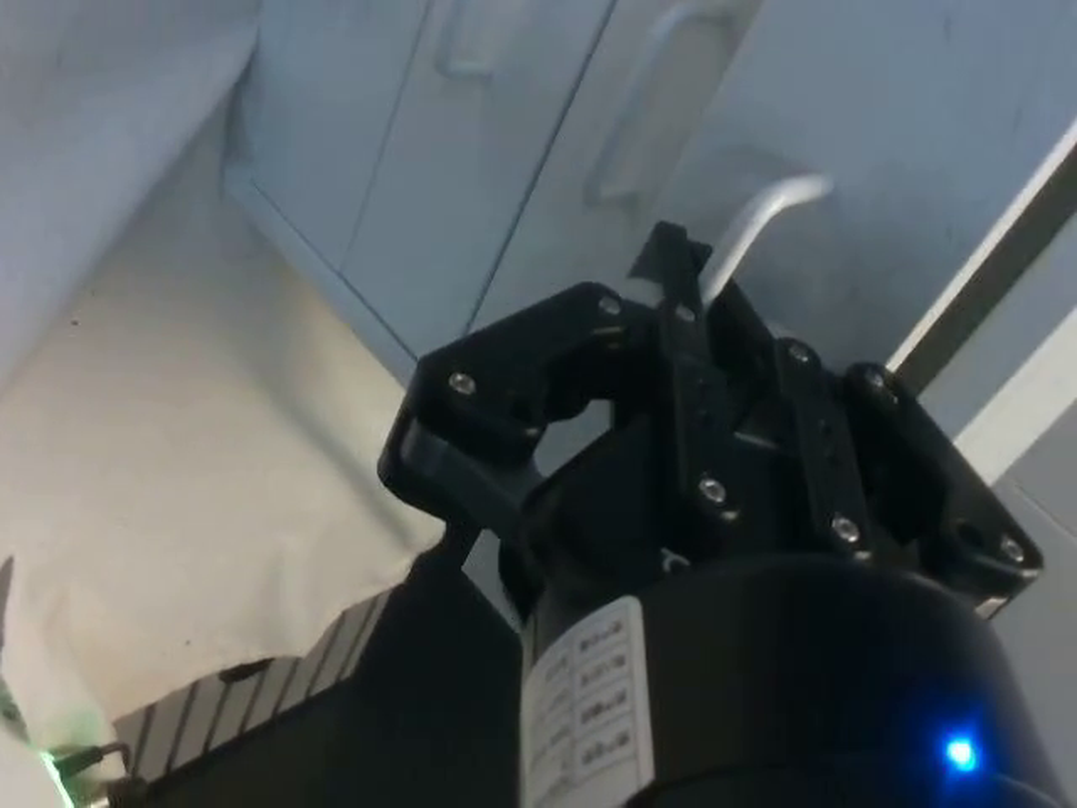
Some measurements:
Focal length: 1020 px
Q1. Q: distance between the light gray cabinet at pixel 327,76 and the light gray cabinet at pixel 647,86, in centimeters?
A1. It's about 17.3 cm.

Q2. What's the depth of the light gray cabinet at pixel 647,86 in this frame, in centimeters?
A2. That's 31.9 cm.

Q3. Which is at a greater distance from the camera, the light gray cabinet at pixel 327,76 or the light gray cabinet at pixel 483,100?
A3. The light gray cabinet at pixel 327,76 is more distant.

